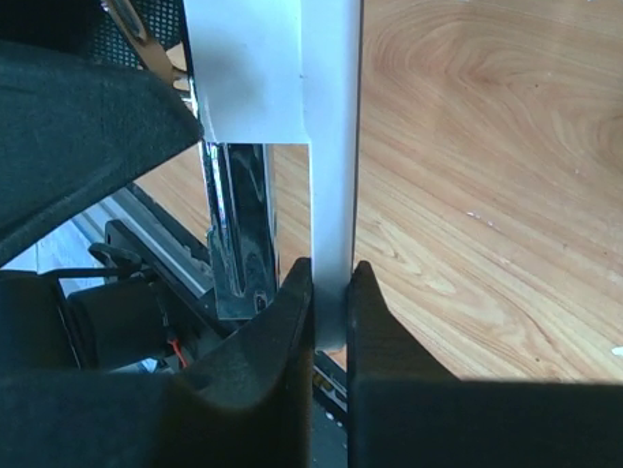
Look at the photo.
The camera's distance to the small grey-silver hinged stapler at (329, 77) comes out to 9.3 cm.
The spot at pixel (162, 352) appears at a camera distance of 45.7 cm.
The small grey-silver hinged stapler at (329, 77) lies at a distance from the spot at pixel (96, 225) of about 50.2 cm.
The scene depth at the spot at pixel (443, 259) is 25.4 cm.
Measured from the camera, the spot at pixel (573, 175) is 20.0 cm away.
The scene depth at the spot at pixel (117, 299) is 43.5 cm.
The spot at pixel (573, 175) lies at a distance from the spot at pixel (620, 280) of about 4.0 cm.
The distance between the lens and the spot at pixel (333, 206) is 11.0 cm.
